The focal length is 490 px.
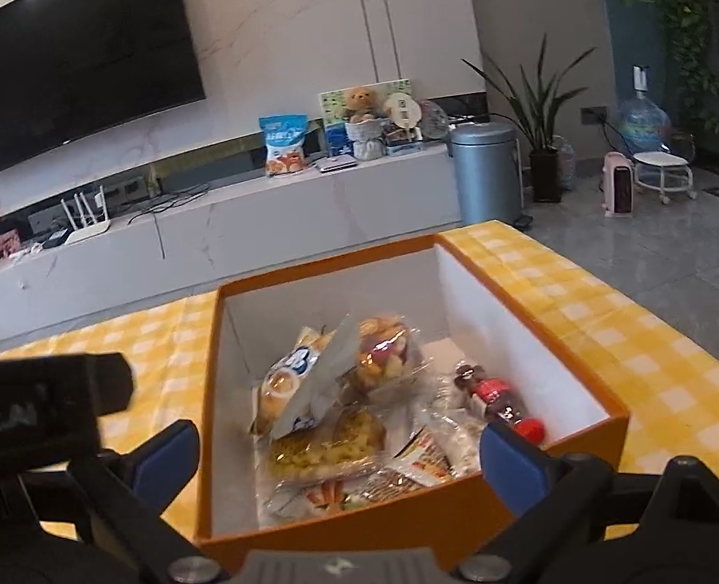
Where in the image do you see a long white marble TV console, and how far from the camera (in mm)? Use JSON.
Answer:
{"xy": [243, 226], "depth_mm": 1781}

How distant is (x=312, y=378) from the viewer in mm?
317

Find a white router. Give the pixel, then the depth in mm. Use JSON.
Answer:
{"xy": [84, 218], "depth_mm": 1816}

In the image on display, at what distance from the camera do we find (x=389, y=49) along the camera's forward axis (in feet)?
6.088

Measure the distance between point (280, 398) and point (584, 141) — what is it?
2.329m

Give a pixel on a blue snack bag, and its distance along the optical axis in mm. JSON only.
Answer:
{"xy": [283, 145], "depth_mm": 1883}

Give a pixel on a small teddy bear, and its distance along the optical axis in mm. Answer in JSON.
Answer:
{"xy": [360, 102], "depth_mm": 1827}

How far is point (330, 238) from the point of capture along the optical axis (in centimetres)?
186.1

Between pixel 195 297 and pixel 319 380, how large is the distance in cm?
43.3

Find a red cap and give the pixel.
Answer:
(530,431)

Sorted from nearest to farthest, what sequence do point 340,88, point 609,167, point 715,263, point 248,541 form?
1. point 248,541
2. point 715,263
3. point 609,167
4. point 340,88

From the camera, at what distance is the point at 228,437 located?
31.8cm

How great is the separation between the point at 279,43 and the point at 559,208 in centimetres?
130.6

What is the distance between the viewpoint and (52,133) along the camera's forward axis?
162.5cm

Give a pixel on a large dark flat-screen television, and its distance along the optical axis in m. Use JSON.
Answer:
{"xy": [65, 62], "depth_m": 1.526}

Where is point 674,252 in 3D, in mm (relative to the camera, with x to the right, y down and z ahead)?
(1036, -137, 1389)

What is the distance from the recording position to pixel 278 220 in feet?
5.898

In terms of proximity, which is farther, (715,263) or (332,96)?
(332,96)

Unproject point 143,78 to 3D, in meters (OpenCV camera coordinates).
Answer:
(-0.811, -0.819, 1.627)

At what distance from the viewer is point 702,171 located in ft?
6.896

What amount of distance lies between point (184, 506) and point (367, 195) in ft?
5.208

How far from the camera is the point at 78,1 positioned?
1.439m
